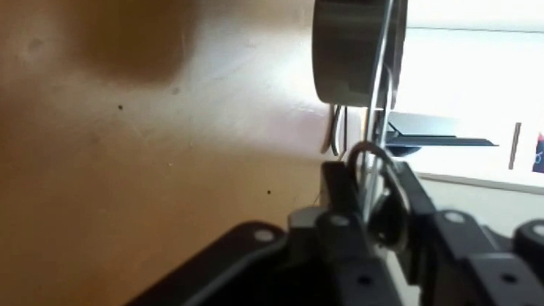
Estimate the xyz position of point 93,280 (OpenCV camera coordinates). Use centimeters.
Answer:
(-5.7, 4.0, 17.2)

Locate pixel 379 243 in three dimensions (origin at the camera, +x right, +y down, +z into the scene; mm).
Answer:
(32, 26, 159)

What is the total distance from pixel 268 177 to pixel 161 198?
124 millimetres

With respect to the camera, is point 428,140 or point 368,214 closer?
point 368,214

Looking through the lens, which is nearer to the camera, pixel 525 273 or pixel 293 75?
pixel 525 273

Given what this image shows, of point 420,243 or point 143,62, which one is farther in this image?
point 143,62

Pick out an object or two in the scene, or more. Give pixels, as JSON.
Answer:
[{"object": "ring", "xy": [365, 145]}]

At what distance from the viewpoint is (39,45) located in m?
0.137

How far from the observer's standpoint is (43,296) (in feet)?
0.498

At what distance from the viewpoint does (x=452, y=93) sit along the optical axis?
1762mm

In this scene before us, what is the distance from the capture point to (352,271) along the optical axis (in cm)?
10.0

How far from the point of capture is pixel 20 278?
0.467 ft

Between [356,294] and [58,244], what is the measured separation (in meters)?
0.097

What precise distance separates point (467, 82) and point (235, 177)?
1600 millimetres

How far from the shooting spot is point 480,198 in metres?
0.696

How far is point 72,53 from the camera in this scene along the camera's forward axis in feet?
0.489

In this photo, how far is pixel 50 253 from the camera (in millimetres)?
152

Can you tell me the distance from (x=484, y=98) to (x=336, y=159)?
1.401 meters
